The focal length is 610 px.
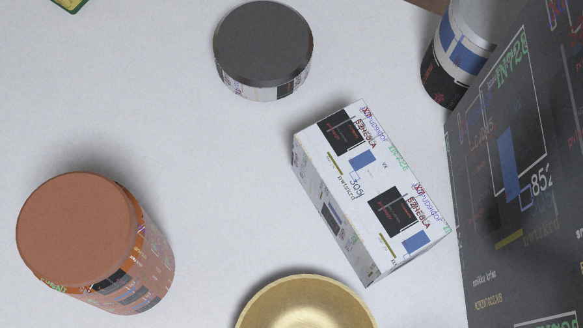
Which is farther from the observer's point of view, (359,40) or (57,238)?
(359,40)

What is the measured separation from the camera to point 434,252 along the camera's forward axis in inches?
19.47

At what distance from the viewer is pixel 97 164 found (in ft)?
1.673

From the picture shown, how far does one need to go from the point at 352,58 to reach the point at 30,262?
328mm

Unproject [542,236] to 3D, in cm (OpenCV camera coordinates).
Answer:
(14.0, 4.0, 34.3)

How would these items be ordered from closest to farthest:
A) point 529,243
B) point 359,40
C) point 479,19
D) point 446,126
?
1. point 529,243
2. point 479,19
3. point 446,126
4. point 359,40

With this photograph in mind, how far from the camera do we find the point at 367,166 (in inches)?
17.18

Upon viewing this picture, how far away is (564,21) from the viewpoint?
0.314 meters

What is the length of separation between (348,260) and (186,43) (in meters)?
0.240

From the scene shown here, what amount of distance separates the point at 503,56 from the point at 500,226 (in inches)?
4.38

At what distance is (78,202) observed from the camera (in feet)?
1.137

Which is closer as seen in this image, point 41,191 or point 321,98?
point 41,191

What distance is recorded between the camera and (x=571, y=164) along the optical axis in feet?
1.015

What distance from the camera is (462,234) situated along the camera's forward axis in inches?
19.10

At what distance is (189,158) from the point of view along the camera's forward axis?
1.688 ft

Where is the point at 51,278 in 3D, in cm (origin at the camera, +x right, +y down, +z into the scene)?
(-13.0, 6.2, 33.2)

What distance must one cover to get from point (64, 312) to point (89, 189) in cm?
16.7
